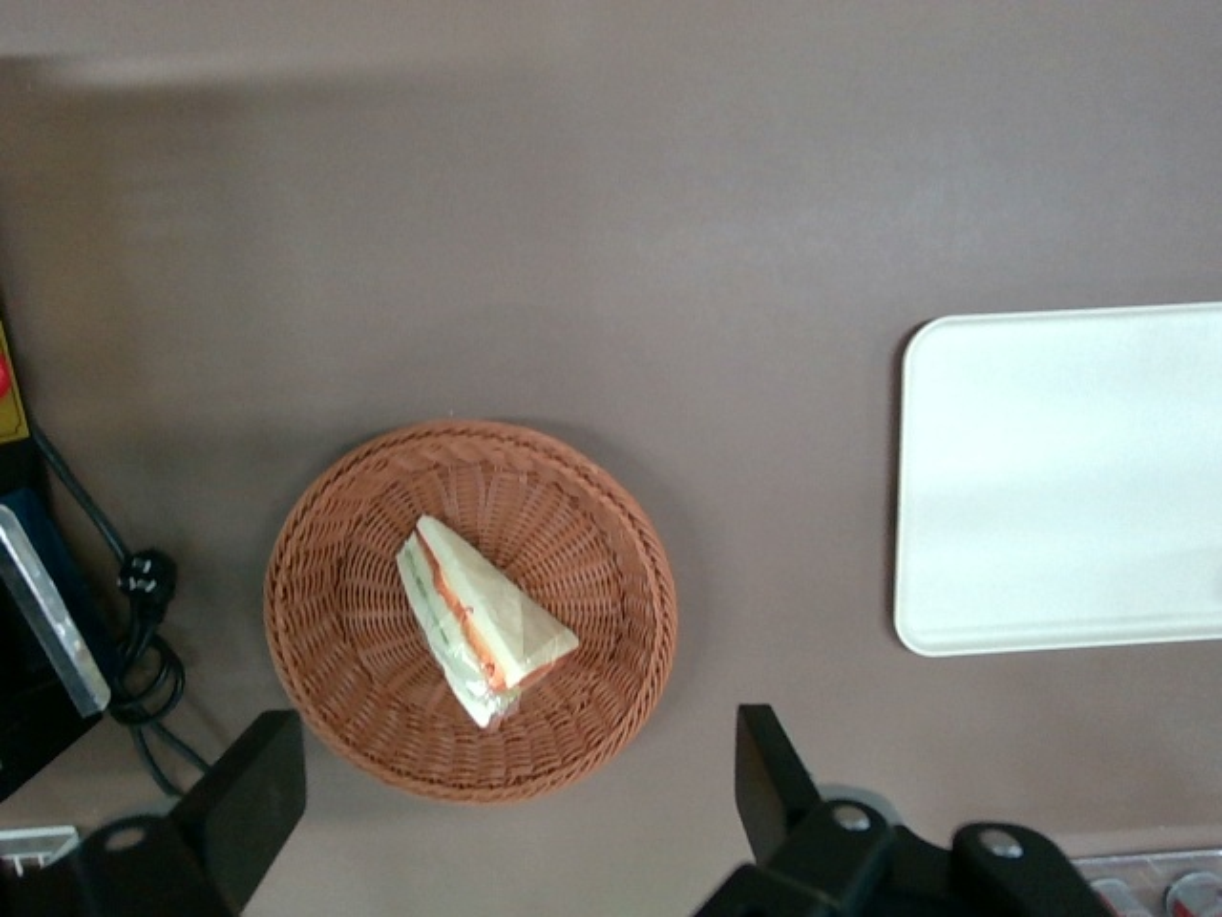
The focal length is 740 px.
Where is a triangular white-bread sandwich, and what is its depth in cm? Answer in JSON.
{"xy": [489, 635], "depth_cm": 47.2}
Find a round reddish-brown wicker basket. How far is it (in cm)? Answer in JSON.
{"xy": [545, 514], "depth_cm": 55.0}
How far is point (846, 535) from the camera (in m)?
0.579
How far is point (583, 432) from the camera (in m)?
0.556
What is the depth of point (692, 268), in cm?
53.1
